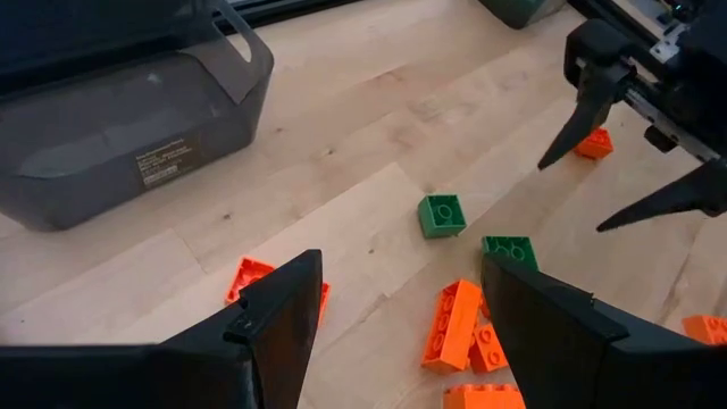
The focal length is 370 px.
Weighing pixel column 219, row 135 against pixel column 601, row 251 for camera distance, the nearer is pixel column 219, row 135.
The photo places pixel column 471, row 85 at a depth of 0.45 meters.
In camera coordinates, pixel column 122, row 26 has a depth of 0.30 meters.
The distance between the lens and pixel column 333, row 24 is 0.43 meters.
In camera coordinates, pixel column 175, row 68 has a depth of 0.34 meters.
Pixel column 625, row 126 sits 0.51 meters from the camera.
